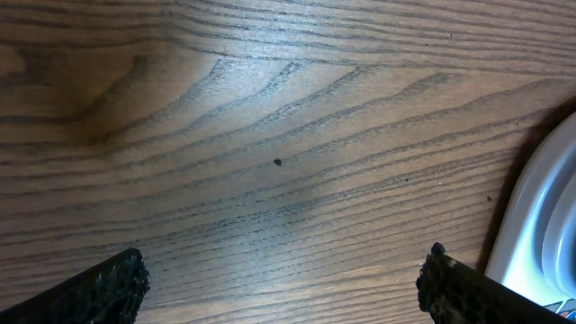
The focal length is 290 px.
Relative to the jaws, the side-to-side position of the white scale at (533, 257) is 17.0 centimetres right.
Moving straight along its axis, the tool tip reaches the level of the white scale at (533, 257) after 8.1 centimetres.
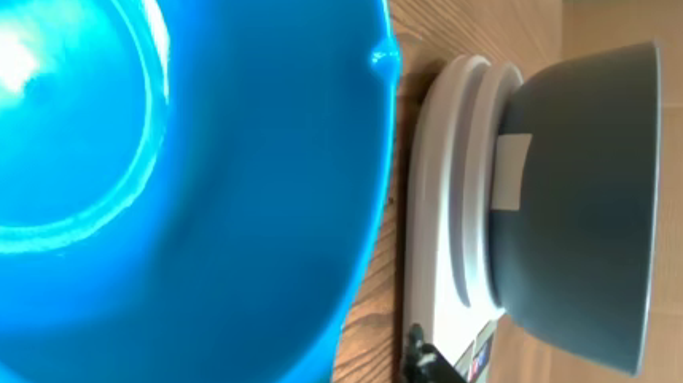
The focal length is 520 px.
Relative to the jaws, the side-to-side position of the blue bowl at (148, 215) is 4.0 centimetres left.
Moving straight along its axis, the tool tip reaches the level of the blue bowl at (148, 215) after 2.1 centimetres.
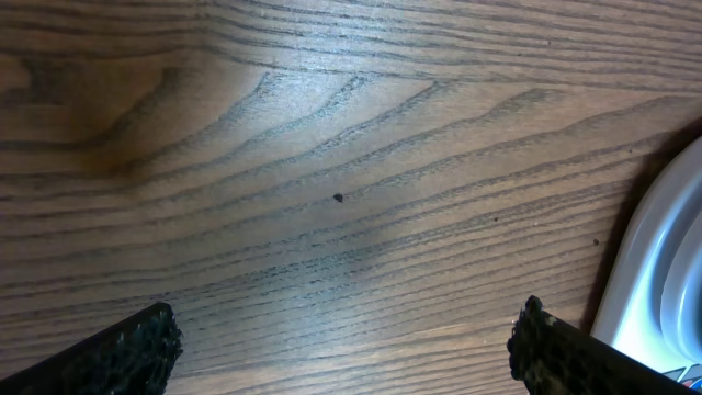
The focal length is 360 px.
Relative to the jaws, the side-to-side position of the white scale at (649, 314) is 16.9 centimetres right.
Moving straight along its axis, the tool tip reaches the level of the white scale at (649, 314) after 8.0 centimetres.
